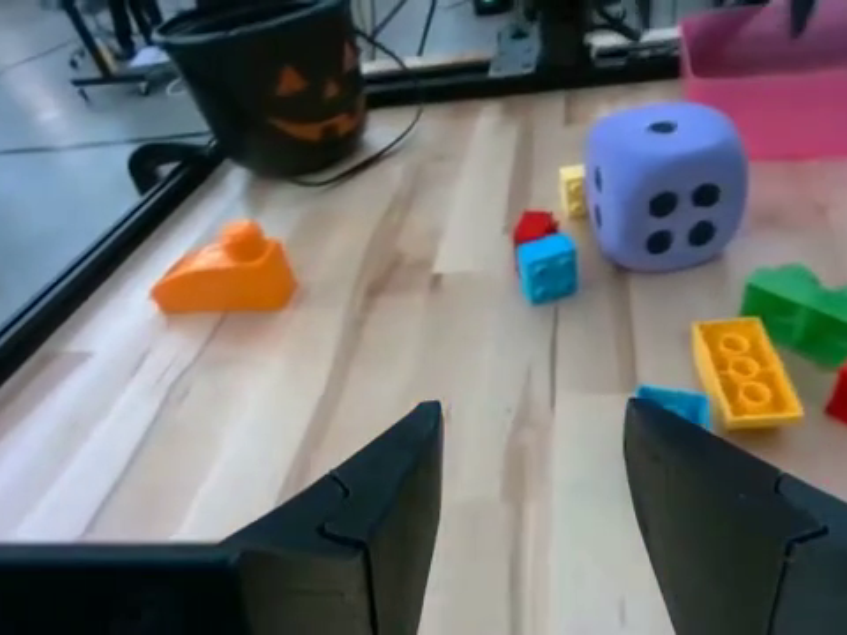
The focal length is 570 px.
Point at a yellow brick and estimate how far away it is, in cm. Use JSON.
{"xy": [745, 378], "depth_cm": 25.6}
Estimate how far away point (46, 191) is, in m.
2.685
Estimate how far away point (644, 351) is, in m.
0.309
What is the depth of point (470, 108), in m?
0.605
